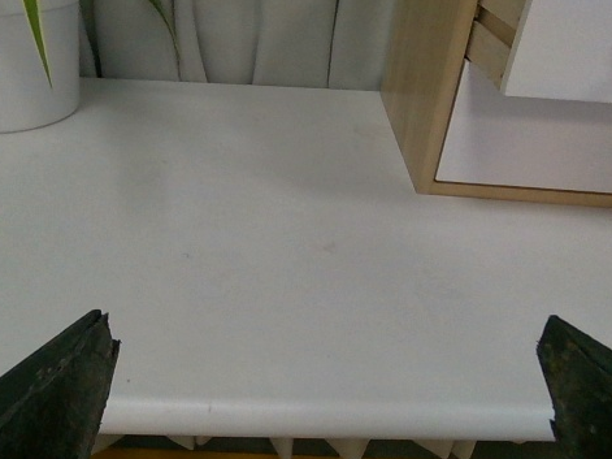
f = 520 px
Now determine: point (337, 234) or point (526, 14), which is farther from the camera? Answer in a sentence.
Point (337, 234) is the more distant one.

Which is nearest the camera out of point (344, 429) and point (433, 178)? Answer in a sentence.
Pretty sure it's point (344, 429).

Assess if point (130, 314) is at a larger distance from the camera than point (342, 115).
no

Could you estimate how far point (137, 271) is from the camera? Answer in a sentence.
The depth is 0.334m.

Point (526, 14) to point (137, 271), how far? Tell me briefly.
Best guess: 0.280m.

